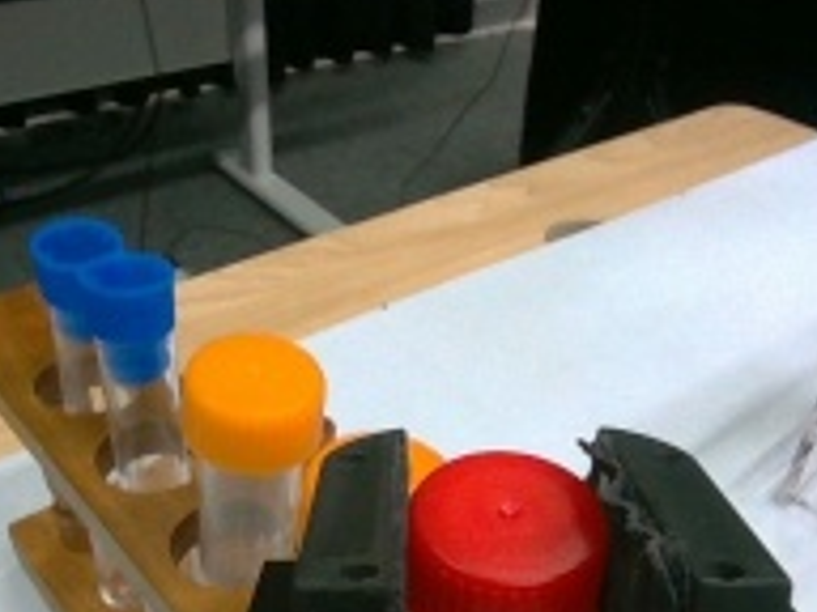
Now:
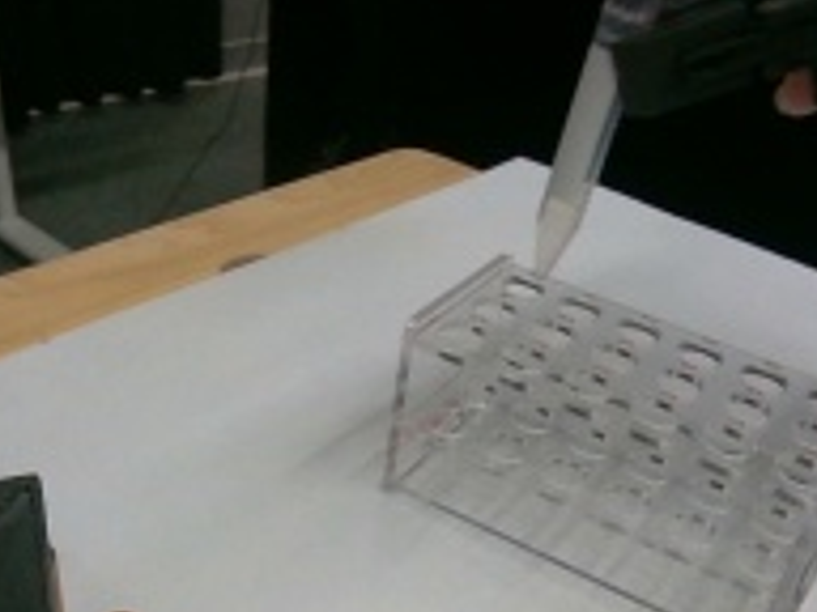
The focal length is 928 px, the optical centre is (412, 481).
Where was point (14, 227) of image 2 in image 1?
[270, 183]
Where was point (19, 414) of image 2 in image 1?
[366, 386]
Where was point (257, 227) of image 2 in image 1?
[578, 188]
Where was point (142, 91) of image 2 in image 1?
[392, 48]
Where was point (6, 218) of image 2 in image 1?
[262, 175]
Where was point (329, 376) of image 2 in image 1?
[692, 361]
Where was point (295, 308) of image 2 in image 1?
[642, 281]
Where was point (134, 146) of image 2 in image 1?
[382, 103]
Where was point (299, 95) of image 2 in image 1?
[567, 49]
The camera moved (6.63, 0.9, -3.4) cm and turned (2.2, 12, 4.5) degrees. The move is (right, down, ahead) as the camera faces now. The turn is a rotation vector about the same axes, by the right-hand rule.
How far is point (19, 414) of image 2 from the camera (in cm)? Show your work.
Same point in image 1: (366, 386)
Lens distortion: small
Corrected for the turn = (366, 386) rotated by (-2.2, -12, -4.5) degrees = (161, 431)
Shift in x = 161 - 19 = 142 px
Pixels from centre = 161 - 412 = -251 px
Depth = (focal length * move right - pixels from centre * move ahead) / shift = (928 * 6.63 - (-251) * (-3.4)) / 142 = (6152.64 - 853.4) / 142 = 5299.24 / 142 = 37.3 cm
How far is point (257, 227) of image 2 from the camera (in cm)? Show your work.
Same point in image 1: (578, 188)
Lens distortion: small
Corrected for the turn = (578, 188) rotated by (-2.2, -12, -4.5) degrees = (360, 226)
Shift in x = 360 - 257 = 103 px
Pixels from centre = 360 - 412 = -52 px
Depth = (focal length * move right - pixels from centre * move ahead) / shift = (928 * 6.63 - (-52) * (-3.4)) / 103 = (6152.64 - 176.8) / 103 = 5975.84 / 103 = 58.0 cm
